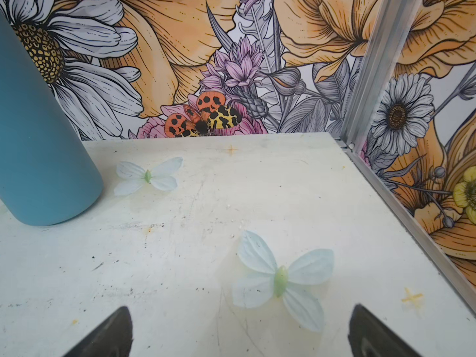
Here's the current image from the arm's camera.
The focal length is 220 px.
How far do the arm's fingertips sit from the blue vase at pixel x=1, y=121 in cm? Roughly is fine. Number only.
25
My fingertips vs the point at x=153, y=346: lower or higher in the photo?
higher
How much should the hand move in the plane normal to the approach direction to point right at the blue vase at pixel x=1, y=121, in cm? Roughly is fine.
21 to the left / 5 up
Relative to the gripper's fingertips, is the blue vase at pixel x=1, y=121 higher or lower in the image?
higher
